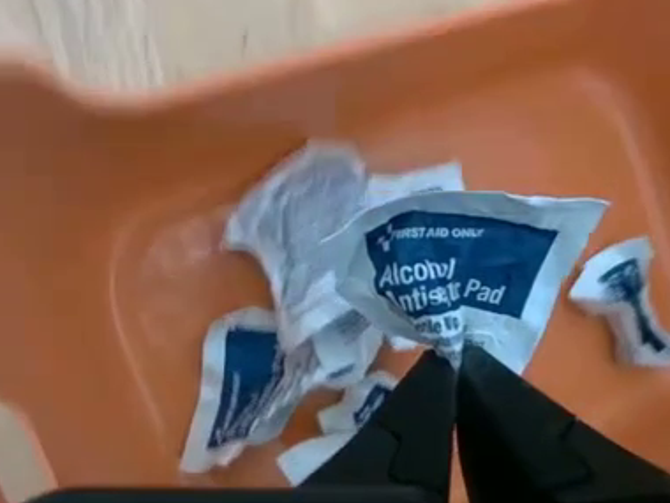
Of the surface at (34,332) and the surface at (582,256), the one sitting further away is the surface at (582,256).
The surface at (244,244) is at a depth of 6.2 inches.
The straight-line distance between the surface at (233,59) and the surface at (34,332) is 3.6 inches.
Measured from the camera, the surface at (166,403) is 6.1 inches away.
